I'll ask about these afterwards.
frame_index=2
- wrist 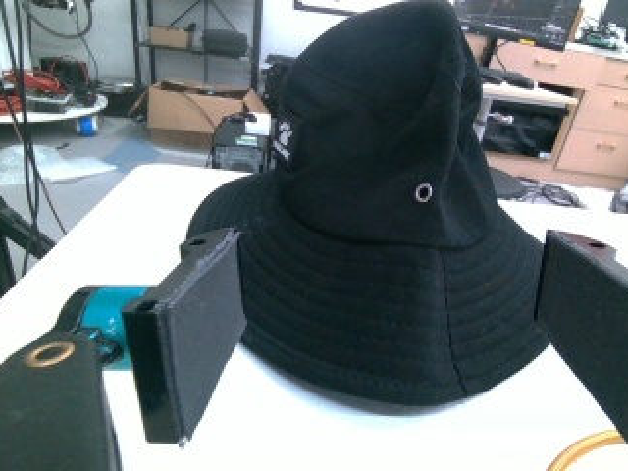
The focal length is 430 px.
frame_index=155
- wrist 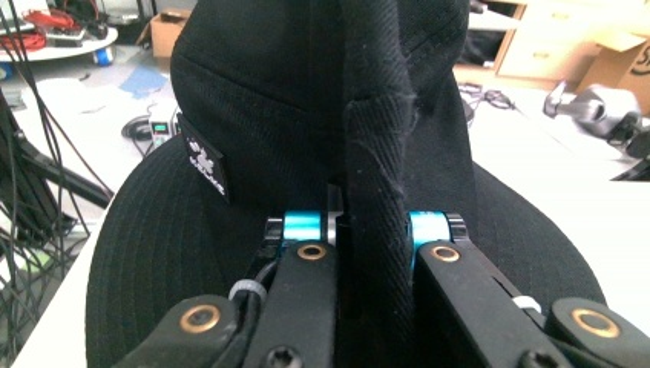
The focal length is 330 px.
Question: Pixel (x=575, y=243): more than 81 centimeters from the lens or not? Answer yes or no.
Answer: No

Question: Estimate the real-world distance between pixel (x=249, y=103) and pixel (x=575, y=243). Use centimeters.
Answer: 39.0

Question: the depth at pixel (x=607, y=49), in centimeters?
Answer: 242.2

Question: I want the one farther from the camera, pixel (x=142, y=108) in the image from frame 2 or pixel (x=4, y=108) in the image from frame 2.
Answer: pixel (x=142, y=108) in the image from frame 2

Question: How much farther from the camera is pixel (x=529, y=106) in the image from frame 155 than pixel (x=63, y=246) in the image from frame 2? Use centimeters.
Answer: 208.8

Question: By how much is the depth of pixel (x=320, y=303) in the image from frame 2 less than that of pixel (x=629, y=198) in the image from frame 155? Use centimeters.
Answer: 23.4

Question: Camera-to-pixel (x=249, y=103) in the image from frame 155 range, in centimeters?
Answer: 11.7

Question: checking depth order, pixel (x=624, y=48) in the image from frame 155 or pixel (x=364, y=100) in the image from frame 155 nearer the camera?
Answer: pixel (x=364, y=100) in the image from frame 155

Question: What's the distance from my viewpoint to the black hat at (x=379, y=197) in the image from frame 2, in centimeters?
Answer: 20.4

